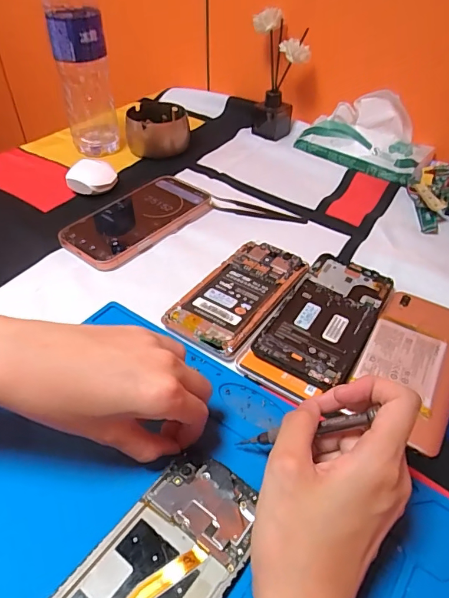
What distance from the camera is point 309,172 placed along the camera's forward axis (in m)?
0.584

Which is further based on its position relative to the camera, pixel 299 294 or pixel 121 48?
pixel 121 48

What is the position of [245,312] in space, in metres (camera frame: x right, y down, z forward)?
(0.018, 0.011, 0.378)

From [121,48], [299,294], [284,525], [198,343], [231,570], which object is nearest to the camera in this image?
[284,525]

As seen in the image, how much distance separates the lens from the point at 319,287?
1.308 ft

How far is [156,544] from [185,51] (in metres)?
0.778

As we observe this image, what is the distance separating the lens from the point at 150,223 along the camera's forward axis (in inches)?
18.73

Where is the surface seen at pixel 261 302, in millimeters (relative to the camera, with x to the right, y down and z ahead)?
(32, 3, 386)

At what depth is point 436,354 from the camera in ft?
1.151

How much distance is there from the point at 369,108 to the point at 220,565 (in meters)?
0.548

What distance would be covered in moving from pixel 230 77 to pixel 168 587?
86.7 centimetres

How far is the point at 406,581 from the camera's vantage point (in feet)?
0.792

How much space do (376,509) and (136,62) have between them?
795mm

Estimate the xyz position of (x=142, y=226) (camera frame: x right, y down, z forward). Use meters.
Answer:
(-0.089, -0.079, 0.476)

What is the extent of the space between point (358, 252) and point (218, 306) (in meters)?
0.166

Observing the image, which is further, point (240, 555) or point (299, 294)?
point (299, 294)

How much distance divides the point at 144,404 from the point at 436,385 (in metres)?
0.224

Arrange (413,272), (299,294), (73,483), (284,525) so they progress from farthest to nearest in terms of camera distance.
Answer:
(413,272) → (299,294) → (73,483) → (284,525)

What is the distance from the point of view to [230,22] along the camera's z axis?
2.606 feet

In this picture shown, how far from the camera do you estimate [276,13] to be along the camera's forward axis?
59.6cm

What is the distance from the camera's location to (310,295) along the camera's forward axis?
39.0 centimetres

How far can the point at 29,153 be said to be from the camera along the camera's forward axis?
62.1 centimetres

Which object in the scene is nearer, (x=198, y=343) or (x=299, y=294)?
(x=198, y=343)
